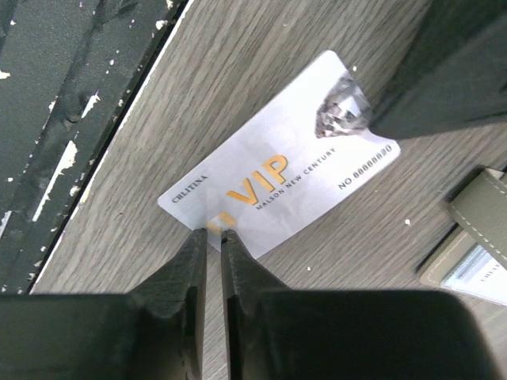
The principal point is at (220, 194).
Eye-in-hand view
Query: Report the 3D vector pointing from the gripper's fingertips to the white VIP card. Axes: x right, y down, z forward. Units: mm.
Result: (35, -33, -17)
